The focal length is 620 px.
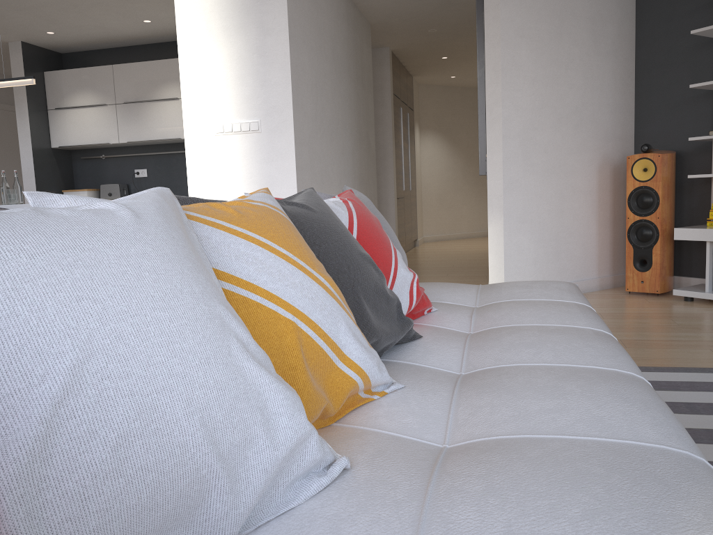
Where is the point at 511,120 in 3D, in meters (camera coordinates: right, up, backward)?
(1.05, 0.99, -4.17)

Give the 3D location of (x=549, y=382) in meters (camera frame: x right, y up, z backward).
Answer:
(0.38, -0.22, -1.20)

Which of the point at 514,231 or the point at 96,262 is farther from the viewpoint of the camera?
the point at 514,231

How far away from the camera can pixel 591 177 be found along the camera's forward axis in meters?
4.65

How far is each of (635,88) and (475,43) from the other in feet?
9.04

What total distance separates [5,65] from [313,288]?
307 inches

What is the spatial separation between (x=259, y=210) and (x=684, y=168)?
435cm

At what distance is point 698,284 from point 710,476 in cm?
403

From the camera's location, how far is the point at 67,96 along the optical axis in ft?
21.3

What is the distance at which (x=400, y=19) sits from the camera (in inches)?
238

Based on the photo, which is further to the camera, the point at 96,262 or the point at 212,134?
the point at 212,134

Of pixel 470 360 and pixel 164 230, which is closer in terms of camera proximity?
pixel 164 230

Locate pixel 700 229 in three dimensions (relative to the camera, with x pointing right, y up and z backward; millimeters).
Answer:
(2245, 247, -4027)

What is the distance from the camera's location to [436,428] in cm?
106

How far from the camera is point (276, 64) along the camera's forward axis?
3.82 meters

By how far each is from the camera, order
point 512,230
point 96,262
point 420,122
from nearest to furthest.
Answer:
point 96,262
point 512,230
point 420,122

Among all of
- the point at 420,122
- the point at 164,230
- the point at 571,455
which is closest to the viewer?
the point at 164,230

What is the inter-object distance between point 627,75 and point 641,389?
4.25 meters

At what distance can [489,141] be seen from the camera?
424 cm

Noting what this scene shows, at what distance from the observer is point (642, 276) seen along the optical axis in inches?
175

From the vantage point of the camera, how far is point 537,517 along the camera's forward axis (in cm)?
71

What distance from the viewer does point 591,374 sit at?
1270mm

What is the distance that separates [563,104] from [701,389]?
2.63m
